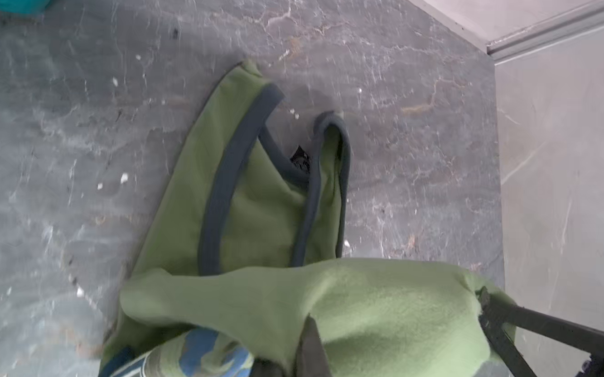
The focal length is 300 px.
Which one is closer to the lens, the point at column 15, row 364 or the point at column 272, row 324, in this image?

the point at column 272, row 324

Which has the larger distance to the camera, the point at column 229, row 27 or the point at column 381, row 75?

the point at column 381, row 75

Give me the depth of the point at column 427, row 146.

463 millimeters

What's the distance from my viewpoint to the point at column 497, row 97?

625 millimeters

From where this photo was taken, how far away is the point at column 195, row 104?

263 millimeters

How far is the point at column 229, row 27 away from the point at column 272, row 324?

279 millimeters

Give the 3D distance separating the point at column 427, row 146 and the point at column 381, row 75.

127 millimeters

